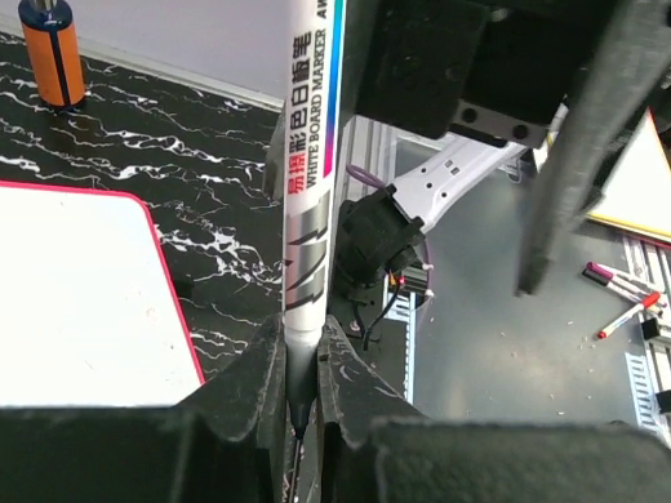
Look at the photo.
[request] Point (369, 314) is how far from the camera (centimetres)? Round it. Leave out the unit.
[reply] 64
[request] Compared with the orange pump bottle seen at (52, 50), is the white board marker seen at (311, 139) farther from the camera? Yes or no?
[reply] No
[request] Would you say point (159, 316) lies more than 40 centimeters from where the camera is? Yes or no?
[reply] Yes
[request] How much is the distance from point (369, 314) to the orange pump bottle seen at (52, 50) (centimetres)? Round it. Leave out the unit.
[reply] 49
[request] Say the depth of point (189, 141). Use centimetres. Round it. Leave out the unit.
[reply] 69
[request] Guess how far point (407, 107) is from the lens. Use centimetres. Round it. Leave out the unit.
[reply] 20
[request] Depth reading at point (481, 307) (centimetres)? Round it. Leave out the unit.
[reply] 71
